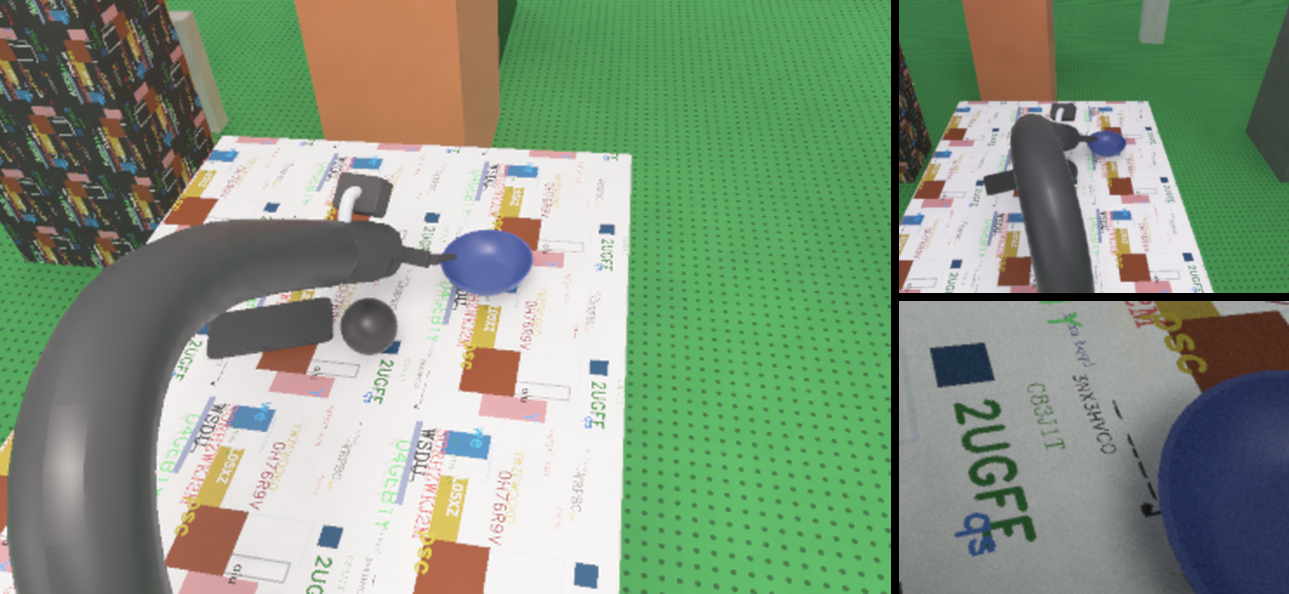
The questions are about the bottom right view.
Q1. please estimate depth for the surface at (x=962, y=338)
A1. 0.243 m

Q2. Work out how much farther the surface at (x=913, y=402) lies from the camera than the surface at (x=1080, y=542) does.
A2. 0.029 m

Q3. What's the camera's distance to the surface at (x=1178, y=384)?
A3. 0.240 m

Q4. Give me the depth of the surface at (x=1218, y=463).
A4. 0.201 m

